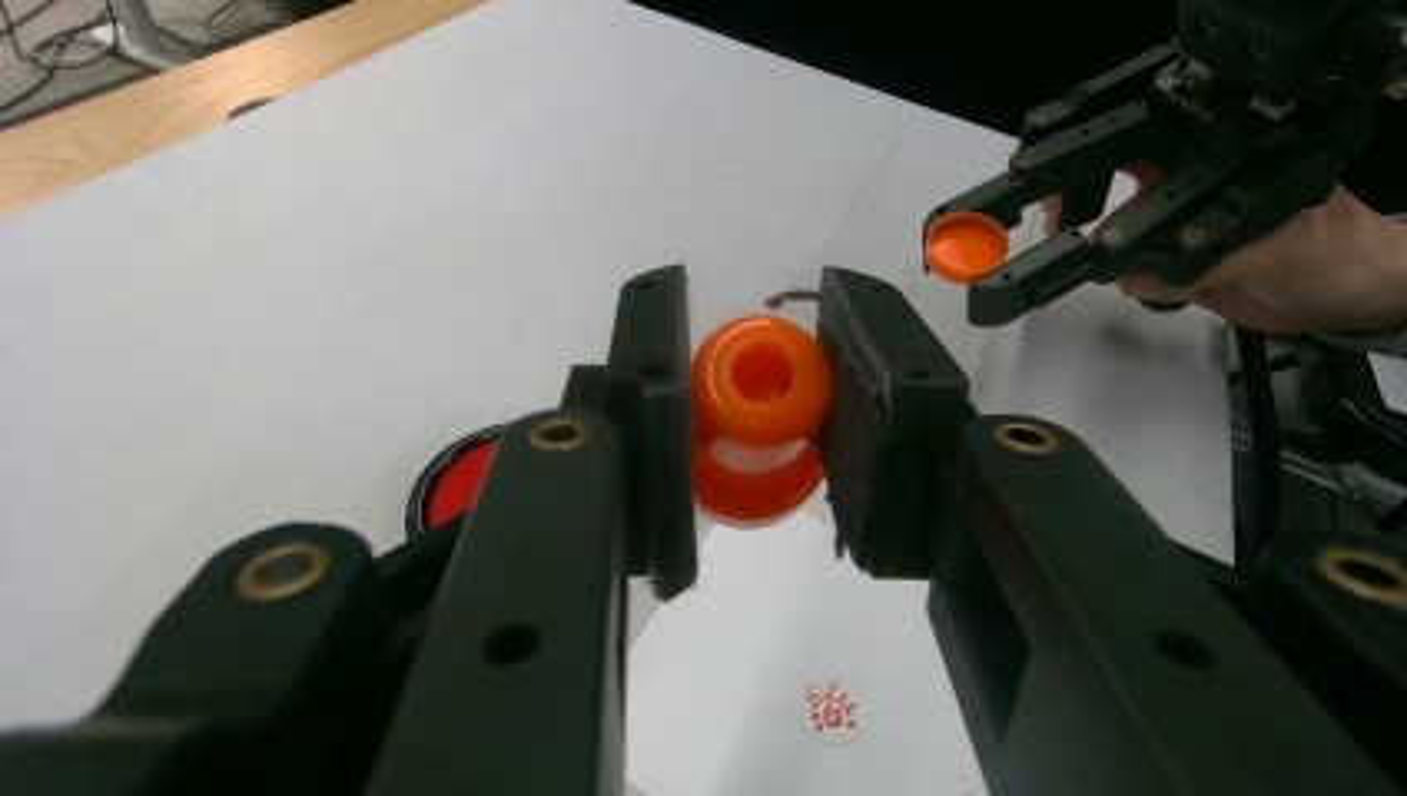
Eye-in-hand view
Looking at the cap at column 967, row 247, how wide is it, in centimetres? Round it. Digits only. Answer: 3
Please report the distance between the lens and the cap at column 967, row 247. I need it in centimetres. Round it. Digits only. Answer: 25
